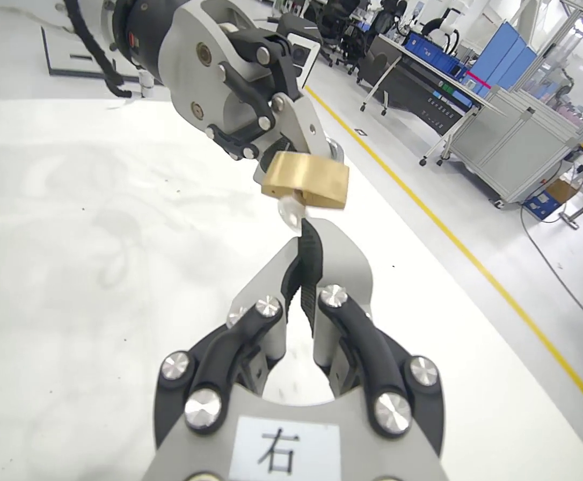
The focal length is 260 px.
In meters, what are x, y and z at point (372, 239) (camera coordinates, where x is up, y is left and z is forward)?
(0.002, -0.125, 0.386)

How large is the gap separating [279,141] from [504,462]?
368 mm

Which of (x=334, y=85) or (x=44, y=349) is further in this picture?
(x=334, y=85)

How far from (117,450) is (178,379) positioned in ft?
0.549

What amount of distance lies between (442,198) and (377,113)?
1572 mm

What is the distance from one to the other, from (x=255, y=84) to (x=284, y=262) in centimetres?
10.0

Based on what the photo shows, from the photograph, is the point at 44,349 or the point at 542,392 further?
the point at 542,392

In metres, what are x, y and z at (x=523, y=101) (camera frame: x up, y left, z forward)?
(1.296, -2.166, 2.229)

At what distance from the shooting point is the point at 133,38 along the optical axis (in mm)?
148

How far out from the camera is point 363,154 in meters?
2.252

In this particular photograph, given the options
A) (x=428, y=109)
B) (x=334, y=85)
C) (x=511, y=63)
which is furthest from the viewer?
(x=511, y=63)

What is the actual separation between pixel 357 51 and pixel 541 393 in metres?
5.052

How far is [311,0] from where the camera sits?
12.806 feet

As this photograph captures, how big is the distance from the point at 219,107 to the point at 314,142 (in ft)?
0.205

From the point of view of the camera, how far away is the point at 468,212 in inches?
85.63

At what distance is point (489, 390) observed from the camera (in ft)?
0.933

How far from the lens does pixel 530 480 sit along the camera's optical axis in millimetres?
229

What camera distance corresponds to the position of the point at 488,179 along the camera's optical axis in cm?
255.8

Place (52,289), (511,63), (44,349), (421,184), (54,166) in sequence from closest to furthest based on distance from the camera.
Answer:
(44,349) → (52,289) → (54,166) → (421,184) → (511,63)

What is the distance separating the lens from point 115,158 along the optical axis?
0.326m

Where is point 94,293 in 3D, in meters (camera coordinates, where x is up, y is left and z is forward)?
(-0.048, 0.176, 0.220)

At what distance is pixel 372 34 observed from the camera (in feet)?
12.325

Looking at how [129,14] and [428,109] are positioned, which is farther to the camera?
[428,109]
